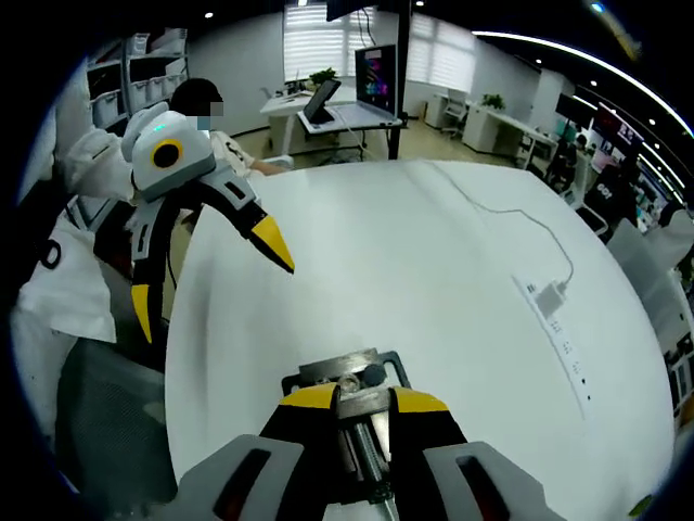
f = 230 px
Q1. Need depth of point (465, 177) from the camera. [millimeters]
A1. Approx. 559 mm.

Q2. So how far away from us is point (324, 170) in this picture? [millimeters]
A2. Approx. 537 mm.

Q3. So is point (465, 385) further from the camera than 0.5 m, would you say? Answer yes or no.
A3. No.

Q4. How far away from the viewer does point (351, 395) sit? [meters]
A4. Approx. 0.183 m.

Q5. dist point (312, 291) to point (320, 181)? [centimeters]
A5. Approx. 30.8 cm.

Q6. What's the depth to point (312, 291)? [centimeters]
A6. Approx. 30.9 cm.

